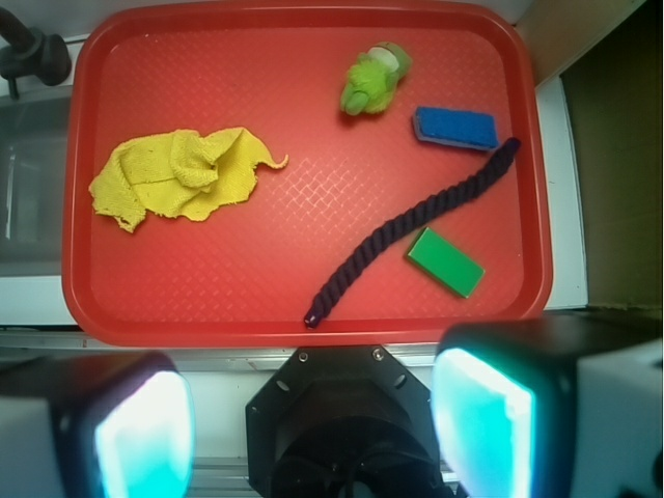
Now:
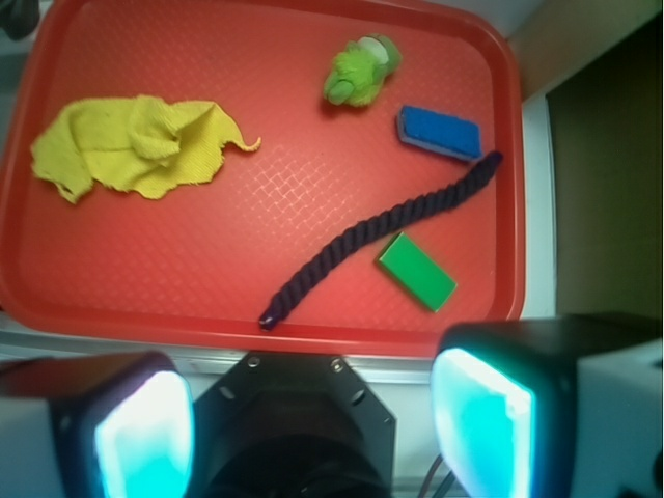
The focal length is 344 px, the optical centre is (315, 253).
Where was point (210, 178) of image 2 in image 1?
[246, 197]
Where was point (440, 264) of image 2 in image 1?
[467, 252]
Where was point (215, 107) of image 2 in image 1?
[244, 132]
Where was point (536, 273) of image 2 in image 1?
[564, 251]
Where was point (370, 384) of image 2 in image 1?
[411, 368]
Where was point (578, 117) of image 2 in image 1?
[592, 95]
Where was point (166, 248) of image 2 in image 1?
[216, 263]
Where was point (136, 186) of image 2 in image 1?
[183, 211]
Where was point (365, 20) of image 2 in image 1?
[373, 26]
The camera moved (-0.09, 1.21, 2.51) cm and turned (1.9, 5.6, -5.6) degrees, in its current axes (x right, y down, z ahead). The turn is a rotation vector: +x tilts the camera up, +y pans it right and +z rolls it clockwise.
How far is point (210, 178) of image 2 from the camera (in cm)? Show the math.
Same point in image 1: (246, 197)
Lens distortion: small
Corrected for the turn = (246, 197) rotated by (-1.9, -5.6, 5.6) degrees = (216, 199)
Parallax in y = 199 - 178 = 21 px
Pixels from centre = 199 - 253 = -54 px
Depth = (focal length * move down - pixels from centre * move ahead) / parallax = (344 * 1.21 - (-54) * 2.51) / 21 = (416.24 - (-135.54)) / 21 = 551.78 / 21 = 26.3 cm
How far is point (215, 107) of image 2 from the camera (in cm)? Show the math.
Same point in image 1: (244, 132)
Lens distortion: small
Corrected for the turn = (244, 132) rotated by (-1.9, -5.6, 5.6) degrees = (221, 134)
Parallax in y = 134 - 107 = 27 px
Pixels from centre = 134 - 253 = -119 px
Depth = (focal length * move down - pixels from centre * move ahead) / parallax = (344 * 1.21 - (-119) * 2.51) / 27 = (416.24 - (-298.69)) / 27 = 714.93 / 27 = 26.5 cm
